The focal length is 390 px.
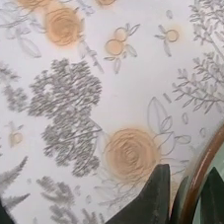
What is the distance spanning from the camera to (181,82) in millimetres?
262

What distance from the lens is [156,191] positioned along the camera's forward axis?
0.365 feet

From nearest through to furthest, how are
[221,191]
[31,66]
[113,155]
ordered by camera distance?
[221,191] < [113,155] < [31,66]

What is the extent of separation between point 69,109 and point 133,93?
0.164 feet

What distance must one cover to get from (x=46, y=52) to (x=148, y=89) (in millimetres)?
82

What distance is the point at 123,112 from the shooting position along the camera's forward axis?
27.8 cm

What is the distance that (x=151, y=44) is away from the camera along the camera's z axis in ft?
0.88

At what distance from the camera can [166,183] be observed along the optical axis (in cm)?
11.9

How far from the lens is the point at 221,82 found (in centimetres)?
25.2

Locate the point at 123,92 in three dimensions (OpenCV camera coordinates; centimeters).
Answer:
(0.9, -1.4, 27.8)

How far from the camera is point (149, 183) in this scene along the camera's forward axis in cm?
12.1

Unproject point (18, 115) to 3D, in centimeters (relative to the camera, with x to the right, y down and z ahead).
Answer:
(-6.8, 0.3, 30.9)

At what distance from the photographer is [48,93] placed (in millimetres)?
299

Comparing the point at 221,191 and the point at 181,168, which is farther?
the point at 181,168

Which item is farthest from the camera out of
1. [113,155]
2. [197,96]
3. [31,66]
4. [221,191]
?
[31,66]

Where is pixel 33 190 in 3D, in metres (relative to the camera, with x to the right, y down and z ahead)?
(-0.057, 0.059, 0.305)

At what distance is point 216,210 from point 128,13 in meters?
0.21

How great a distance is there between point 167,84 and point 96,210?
0.10m

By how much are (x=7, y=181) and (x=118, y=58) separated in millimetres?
127

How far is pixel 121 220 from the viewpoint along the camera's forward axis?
9.1 cm

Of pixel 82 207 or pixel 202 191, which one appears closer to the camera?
pixel 202 191

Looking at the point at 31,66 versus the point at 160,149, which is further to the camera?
the point at 31,66

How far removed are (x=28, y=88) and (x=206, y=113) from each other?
13.4cm
